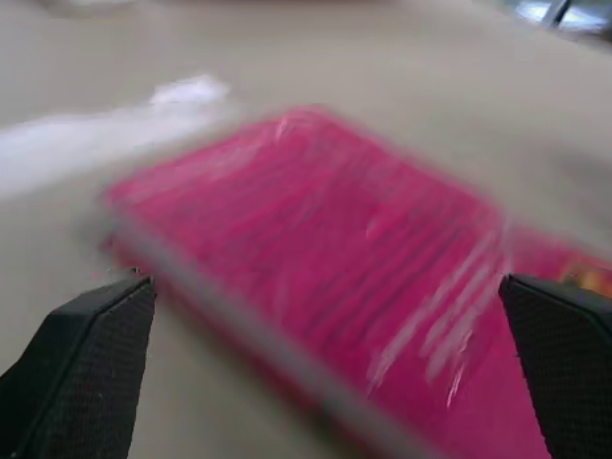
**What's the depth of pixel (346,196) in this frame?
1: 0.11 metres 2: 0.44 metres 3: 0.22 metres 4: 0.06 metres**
3

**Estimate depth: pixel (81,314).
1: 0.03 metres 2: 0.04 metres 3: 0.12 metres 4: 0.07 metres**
4

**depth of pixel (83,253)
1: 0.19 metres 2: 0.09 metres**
1

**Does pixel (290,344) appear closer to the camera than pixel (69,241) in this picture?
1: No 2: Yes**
2

